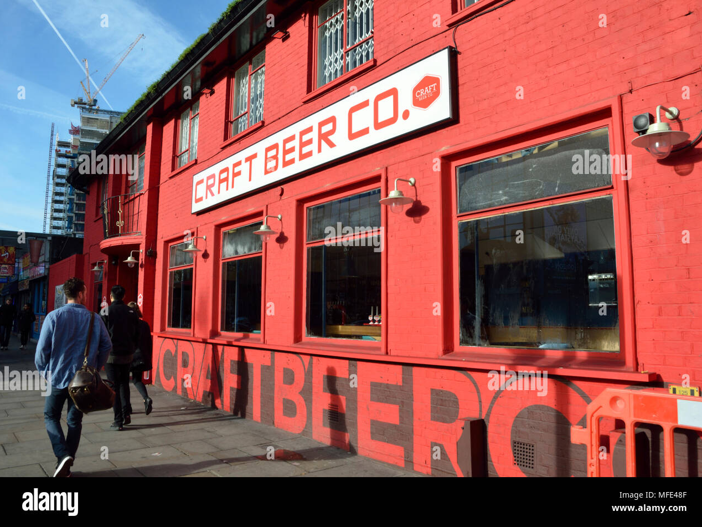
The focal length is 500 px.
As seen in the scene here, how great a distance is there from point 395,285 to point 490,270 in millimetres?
1257

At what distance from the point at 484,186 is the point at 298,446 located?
413 cm

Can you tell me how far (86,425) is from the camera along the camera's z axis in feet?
26.1

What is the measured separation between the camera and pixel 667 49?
397 cm

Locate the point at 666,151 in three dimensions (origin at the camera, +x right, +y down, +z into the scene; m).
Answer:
(2.36, -0.84, 3.72)

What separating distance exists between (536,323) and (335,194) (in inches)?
140

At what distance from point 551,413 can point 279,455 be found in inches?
135

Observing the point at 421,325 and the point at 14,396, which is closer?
the point at 421,325

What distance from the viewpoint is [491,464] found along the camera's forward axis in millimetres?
4780

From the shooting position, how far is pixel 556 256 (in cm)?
469

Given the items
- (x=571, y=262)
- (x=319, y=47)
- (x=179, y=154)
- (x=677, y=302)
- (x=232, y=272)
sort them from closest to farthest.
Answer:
1. (x=677, y=302)
2. (x=571, y=262)
3. (x=319, y=47)
4. (x=232, y=272)
5. (x=179, y=154)

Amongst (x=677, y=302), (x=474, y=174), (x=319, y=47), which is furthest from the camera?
(x=319, y=47)

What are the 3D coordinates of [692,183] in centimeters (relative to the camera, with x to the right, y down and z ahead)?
(258, -60, 375)

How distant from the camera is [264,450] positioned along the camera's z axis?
6.50 metres

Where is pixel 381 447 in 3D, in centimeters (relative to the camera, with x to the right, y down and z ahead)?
(37, 219, 594)

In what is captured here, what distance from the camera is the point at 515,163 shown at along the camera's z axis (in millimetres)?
5055

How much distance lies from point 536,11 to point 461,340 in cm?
341

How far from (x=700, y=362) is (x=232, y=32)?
8.92m

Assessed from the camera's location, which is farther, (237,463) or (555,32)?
(237,463)

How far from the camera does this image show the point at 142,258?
13.3 meters

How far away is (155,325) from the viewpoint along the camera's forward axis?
12.8 metres

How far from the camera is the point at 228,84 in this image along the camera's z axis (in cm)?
1045

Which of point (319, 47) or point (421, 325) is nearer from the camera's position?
point (421, 325)
